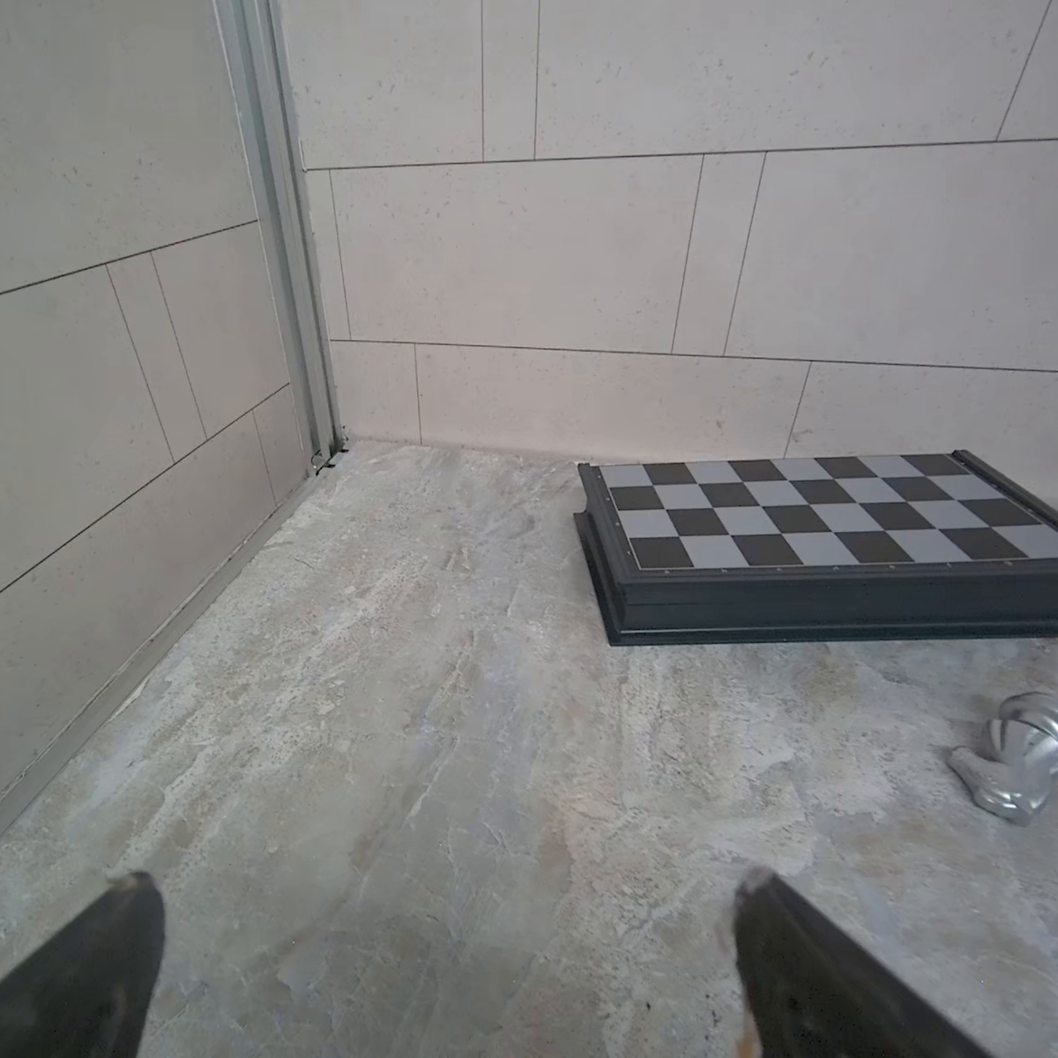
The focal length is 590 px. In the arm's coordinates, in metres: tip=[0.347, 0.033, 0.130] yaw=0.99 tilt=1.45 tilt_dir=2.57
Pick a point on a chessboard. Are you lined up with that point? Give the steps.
Chessboard: pixel (836, 545)
Where the gripper would land if lowered vertically: below the image
Gap right in the image ≈ 0.208 m
Gap up in the image ≈ 0.214 m
Image right, in the arm's axes = (cos(yaw), sin(yaw)) = (cos(0.99), sin(0.99)) = (0.549, 0.836)
Image up, in the arm's axes = (-sin(yaw), cos(yaw)) = (-0.836, 0.549)
Move = gap right * image right + gap up * image up = 0.208 * (0.549, 0.836) + 0.214 * (-0.836, 0.549) = (-0.065, 0.291) m
New position = tip + move = (0.347, 0.033) + (-0.065, 0.291) = (0.282, 0.324) m
Length of the move = sqrt((-0.065)^2 + 0.291^2) = 0.298 m
Lined up (within 0.02 m)? 0.298 >= 0.02, so no
